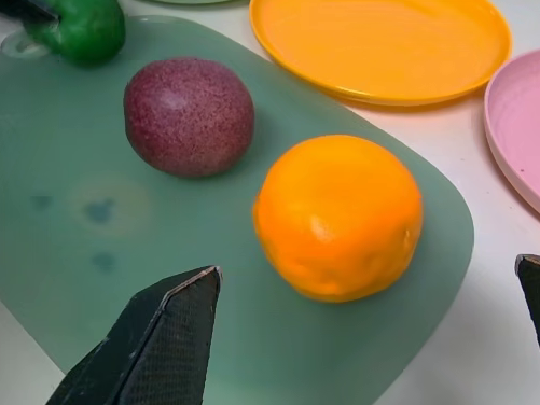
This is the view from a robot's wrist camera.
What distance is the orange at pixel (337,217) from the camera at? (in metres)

Somewhere near 0.162m.

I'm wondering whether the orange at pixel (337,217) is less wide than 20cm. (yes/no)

Yes.

